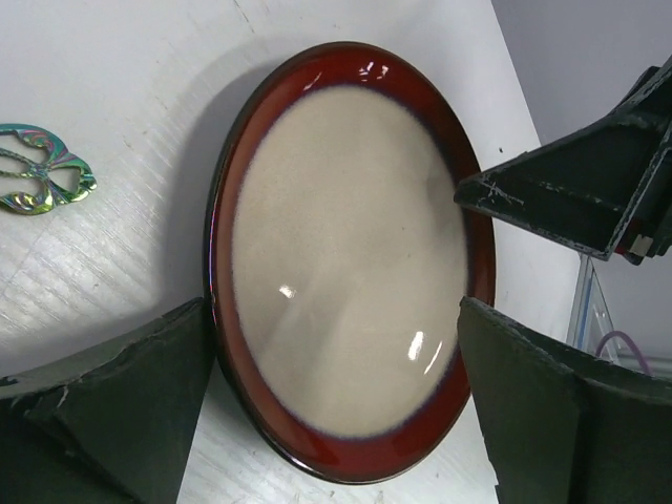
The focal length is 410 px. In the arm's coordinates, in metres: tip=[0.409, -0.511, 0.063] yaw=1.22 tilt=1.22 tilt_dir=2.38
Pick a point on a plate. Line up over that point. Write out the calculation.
Plate: pixel (343, 254)
Where the gripper would land: (282, 308)
Gap right in the image ≈ 0.038 m
Gap up in the image ≈ 0.028 m
Image right, in the arm's axes = (cos(yaw), sin(yaw)) = (cos(1.22), sin(1.22)) = (0.344, 0.939)
Image up, in the arm's axes = (-sin(yaw), cos(yaw)) = (-0.939, 0.344)
Move = gap right × image right + gap up × image up = 0.038 × (0.344, 0.939) + 0.028 × (-0.939, 0.344) = (-0.013, 0.045) m
Target = tip + move = (0.409, -0.511) + (-0.013, 0.045) = (0.396, -0.466) m
Distance to move = √((-0.013)² + 0.045²) = 0.047 m
Lined up already (within 0.02 m)? 0.047 ≥ 0.02, so no
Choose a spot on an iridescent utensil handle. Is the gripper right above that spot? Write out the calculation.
Iridescent utensil handle: pixel (53, 194)
Where the gripper would land: (282, 308)
Gap right in the image ≈ -0.083 m
Gap up in the image ≈ 0.029 m
Image right, in the arm's axes = (cos(yaw), sin(yaw)) = (cos(1.22), sin(1.22)) = (0.344, 0.939)
Image up, in the arm's axes = (-sin(yaw), cos(yaw)) = (-0.939, 0.344)
Move = gap right × image right + gap up × image up = -0.083 × (0.344, 0.939) + 0.029 × (-0.939, 0.344) = (-0.056, -0.068) m
Target = tip + move = (0.409, -0.511) + (-0.056, -0.068) = (0.353, -0.579) m
Distance to move = √((-0.056)² + (-0.068)²) = 0.088 m
Lined up (within 0.02 m)? 0.088 ≥ 0.02, so no
